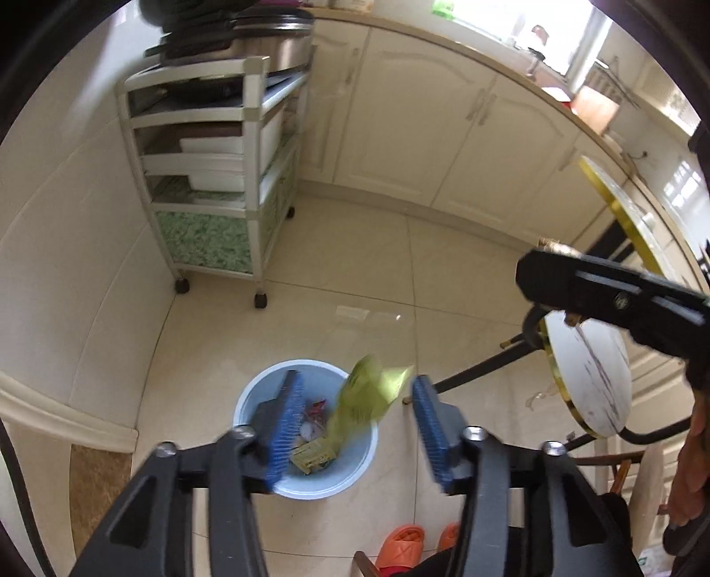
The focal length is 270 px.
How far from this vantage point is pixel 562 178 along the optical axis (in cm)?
87.0

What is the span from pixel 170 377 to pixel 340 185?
0.952 m

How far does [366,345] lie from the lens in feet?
2.796

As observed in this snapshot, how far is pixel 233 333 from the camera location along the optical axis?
0.770 m

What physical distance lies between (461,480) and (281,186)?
0.828m

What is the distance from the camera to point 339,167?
101.4cm

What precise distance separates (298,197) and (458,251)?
724 millimetres

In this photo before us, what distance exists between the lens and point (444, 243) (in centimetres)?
115.9

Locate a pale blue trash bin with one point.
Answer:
(262,389)

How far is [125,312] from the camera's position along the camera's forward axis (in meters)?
0.496

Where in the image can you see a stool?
(589, 378)

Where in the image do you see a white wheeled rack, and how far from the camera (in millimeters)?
(212,178), 519 millimeters

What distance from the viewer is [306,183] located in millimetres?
1087

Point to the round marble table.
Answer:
(621, 194)

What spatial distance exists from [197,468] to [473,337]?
3.302ft

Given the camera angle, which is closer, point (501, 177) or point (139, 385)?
point (139, 385)

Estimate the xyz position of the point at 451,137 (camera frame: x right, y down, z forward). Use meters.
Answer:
(0.340, -0.628, 0.843)

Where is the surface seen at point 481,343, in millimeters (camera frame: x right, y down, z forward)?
(447, 121, 954)

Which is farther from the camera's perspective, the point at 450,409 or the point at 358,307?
the point at 358,307

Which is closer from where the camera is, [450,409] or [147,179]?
[450,409]

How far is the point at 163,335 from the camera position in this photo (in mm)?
705

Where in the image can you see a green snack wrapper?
[368, 396]
